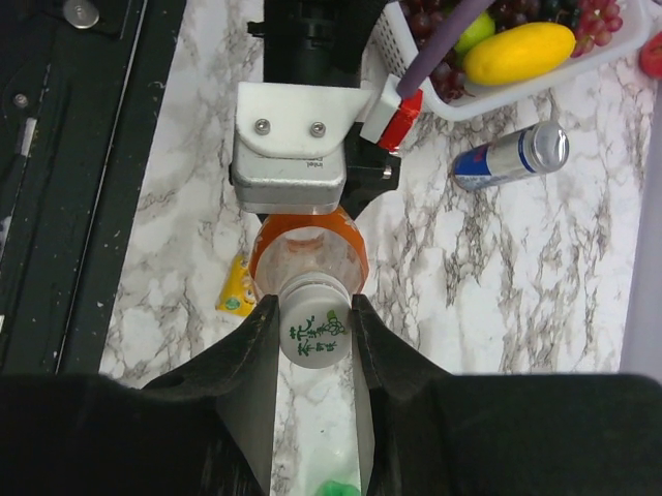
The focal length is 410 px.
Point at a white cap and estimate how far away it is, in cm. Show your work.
Pixel: (316, 304)
Opposite edges: (314, 272), (316, 368)
Size in pixels = √((316 − 314)² + (368 − 272)²) = 96 px
True size ≈ 3.5 cm
Depth = focal length × true size / size in pixels = 410 × 3.5 / 96 = 14.9 cm
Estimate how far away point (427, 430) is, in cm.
4.0
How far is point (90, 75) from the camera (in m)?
0.391
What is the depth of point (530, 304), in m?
0.562
